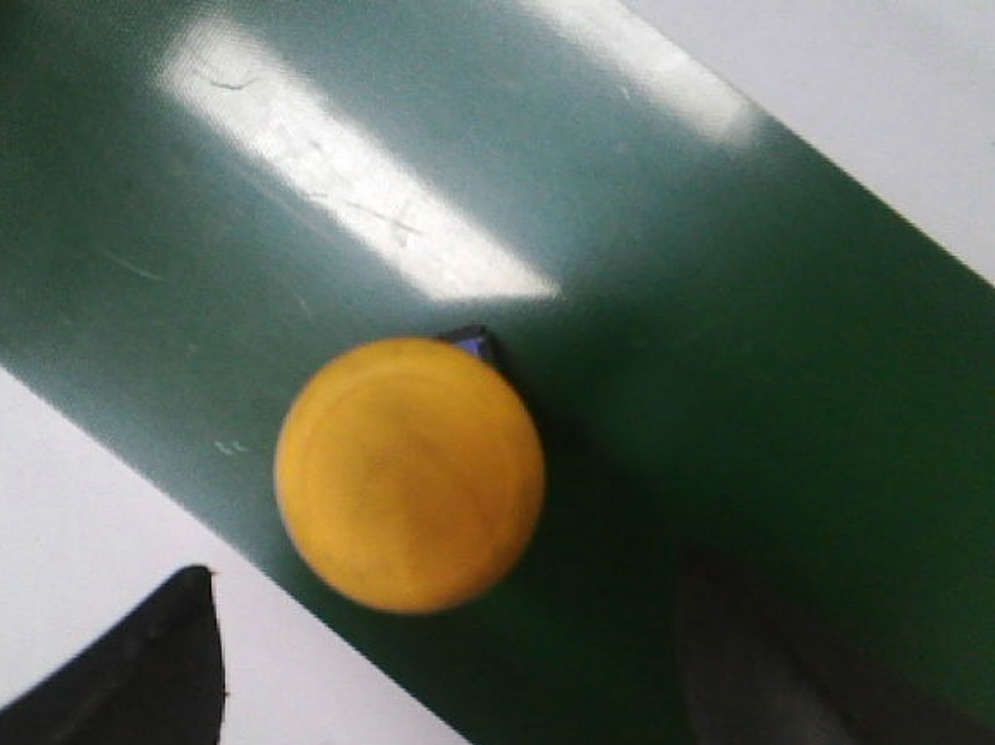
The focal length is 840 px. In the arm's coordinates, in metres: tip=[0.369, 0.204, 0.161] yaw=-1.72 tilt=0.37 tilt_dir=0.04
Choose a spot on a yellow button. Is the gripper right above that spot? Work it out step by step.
Yellow button: pixel (413, 472)
Spot straight below the gripper: (457, 616)
Gap right in the image ≈ -0.006 m
Gap up in the image ≈ 0.020 m
Image right, in the arm's axes = (cos(yaw), sin(yaw)) = (cos(-1.72), sin(-1.72)) = (-0.149, -0.989)
Image up, in the arm's axes = (-sin(yaw), cos(yaw)) = (0.989, -0.149)
Move = gap right * image right + gap up * image up = -0.006 * (-0.149, -0.989) + 0.020 * (0.989, -0.149) = (0.021, 0.003) m
Goal = tip + move = (0.369, 0.204) + (0.021, 0.003) = (0.390, 0.207) m
Length of the move = sqrt(0.021^2 + 0.003^2) = 0.021 m
Lined up (within 0.02 m)? 0.021 >= 0.02, so no
